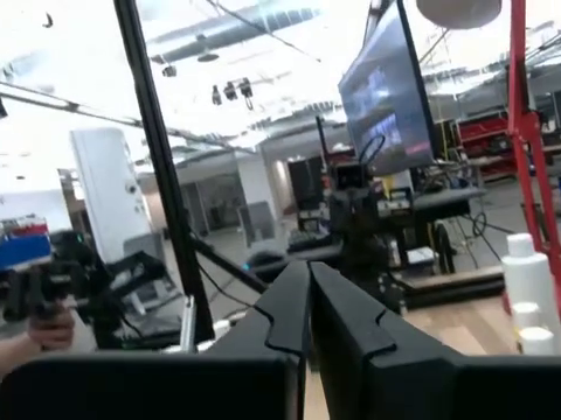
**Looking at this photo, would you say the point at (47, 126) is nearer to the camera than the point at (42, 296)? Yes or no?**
no

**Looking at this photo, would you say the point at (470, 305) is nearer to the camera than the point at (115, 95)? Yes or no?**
yes

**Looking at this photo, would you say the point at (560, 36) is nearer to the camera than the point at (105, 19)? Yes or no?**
no

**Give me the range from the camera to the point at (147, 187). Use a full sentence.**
The depth of the point at (147, 187) is 14.4 ft.

